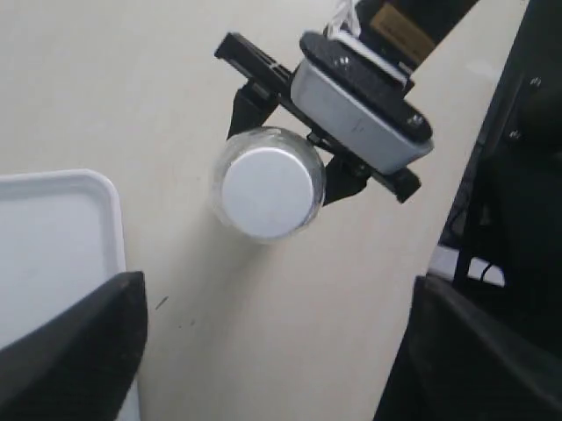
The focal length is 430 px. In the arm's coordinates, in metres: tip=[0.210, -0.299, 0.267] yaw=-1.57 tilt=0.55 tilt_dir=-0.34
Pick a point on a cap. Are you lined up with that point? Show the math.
Cap: at (266, 192)
Going straight down, the gripper lands at: (217, 273)
Error right in the image: about 0.006 m
Error up in the image: about 0.042 m
Image right, in the arm's axes = (cos(yaw), sin(yaw)) = (cos(-1.57), sin(-1.57)) = (0.001, -1.000)
Image up, in the arm's axes = (-sin(yaw), cos(yaw)) = (1.000, 0.001)
Move = error right * image right + error up * image up = 0.006 * (0.001, -1.000) + 0.042 * (1.000, 0.001) = (0.042, -0.006) m
Target = tip + move = (0.210, -0.299) + (0.042, -0.006) = (0.252, -0.305) m
Distance to move = sqrt(0.042^2 + (-0.006)^2) = 0.042 m
Lined up (within 0.02 m)? 0.042 >= 0.02, so no
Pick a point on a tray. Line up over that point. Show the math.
Tray: at (53, 237)
Going straight down, the gripper lands at: (217, 273)
Error right in the image: about -0.139 m
Error up in the image: about 0.031 m
Image right, in the arm's axes = (cos(yaw), sin(yaw)) = (cos(-1.57), sin(-1.57)) = (0.001, -1.000)
Image up, in the arm's axes = (-sin(yaw), cos(yaw)) = (1.000, 0.001)
Move = error right * image right + error up * image up = -0.139 * (0.001, -1.000) + 0.031 * (1.000, 0.001) = (0.031, 0.139) m
Target = tip + move = (0.210, -0.299) + (0.031, 0.139) = (0.241, -0.160) m
Distance to move = sqrt(0.031^2 + 0.139^2) = 0.142 m
Already lined up (within 0.02 m)? 0.142 >= 0.02, so no
